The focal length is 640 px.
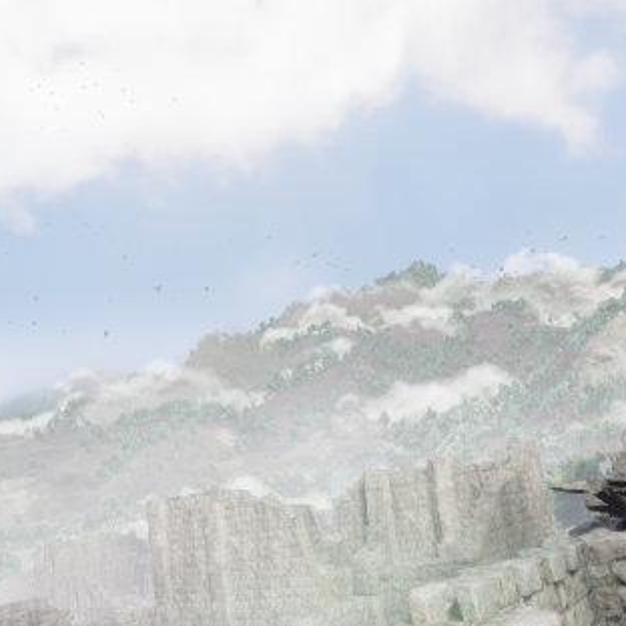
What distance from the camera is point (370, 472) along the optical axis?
1541 inches

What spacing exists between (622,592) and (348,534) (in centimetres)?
3186

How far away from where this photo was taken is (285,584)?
103ft

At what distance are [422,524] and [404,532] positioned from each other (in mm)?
1361

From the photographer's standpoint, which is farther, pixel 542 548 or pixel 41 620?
pixel 41 620

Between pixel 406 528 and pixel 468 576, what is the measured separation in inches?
1279

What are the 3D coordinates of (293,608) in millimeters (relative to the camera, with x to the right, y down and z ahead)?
(-981, 15131, 30953)

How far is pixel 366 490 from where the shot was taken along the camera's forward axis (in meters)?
39.1

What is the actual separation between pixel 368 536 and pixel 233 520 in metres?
8.79

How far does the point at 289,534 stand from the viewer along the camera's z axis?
31.9 meters

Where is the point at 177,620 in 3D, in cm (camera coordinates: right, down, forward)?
(-786, 1824, 3567)

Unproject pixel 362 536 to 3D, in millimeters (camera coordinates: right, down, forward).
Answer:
(3076, 14721, 39913)

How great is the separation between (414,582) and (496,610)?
2281 centimetres

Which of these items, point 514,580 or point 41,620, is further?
point 41,620

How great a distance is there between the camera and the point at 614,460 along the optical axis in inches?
1085

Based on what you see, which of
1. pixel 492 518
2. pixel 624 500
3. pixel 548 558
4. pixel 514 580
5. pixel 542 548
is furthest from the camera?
pixel 492 518

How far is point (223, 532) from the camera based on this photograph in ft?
112

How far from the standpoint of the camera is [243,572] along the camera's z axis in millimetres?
33215

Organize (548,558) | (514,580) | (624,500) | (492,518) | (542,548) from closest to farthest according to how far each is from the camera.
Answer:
1. (514,580)
2. (548,558)
3. (542,548)
4. (624,500)
5. (492,518)

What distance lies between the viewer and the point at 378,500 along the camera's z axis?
1519 inches

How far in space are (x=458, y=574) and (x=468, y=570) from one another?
0.46 ft

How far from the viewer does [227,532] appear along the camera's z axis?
34352 mm

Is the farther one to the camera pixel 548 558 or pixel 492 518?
pixel 492 518
